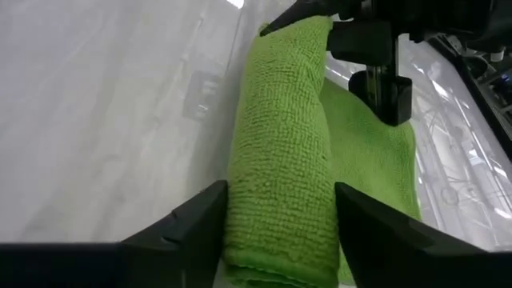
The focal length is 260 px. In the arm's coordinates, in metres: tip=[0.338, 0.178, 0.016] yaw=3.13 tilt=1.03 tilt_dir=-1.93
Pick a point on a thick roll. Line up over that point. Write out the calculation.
Thick roll: at (279, 137)
Going straight down, the gripper lands at: (280, 189)
Gap right in the picture ~ -0.009 m
Gap up in the picture ~ 0.016 m
Picture right, in the arm's axes = (cos(yaw), sin(yaw)) = (cos(3.13), sin(3.13)) = (-1.000, 0.012)
Picture up, in the arm's axes = (-sin(yaw), cos(yaw)) = (-0.012, -1.000)
Move = gap right * picture right + gap up * picture up = -0.009 * (-1.000, 0.012) + 0.016 * (-0.012, -1.000) = (0.009, -0.016) m
Target = tip + move = (0.338, 0.178) + (0.009, -0.016) = (0.347, 0.162) m
Length of the move = sqrt(0.009**2 + (-0.016)**2) = 0.018 m
Already lined up (within 0.02 m)? 0.018 < 0.02, so yes
